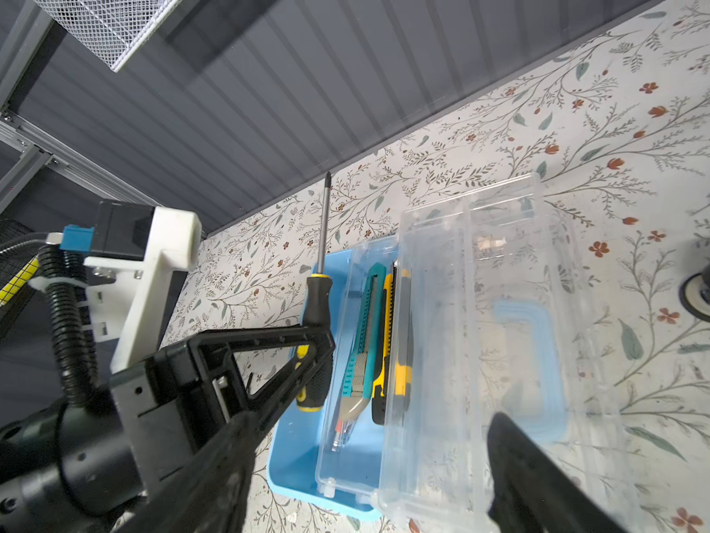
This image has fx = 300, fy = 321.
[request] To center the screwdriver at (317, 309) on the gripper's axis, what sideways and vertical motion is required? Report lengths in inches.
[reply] 1.4 to the left and 1.3 down
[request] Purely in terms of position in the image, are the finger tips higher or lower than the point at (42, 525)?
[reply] higher
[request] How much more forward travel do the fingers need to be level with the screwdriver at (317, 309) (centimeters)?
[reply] 10.6
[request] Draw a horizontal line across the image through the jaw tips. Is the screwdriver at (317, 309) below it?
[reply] no
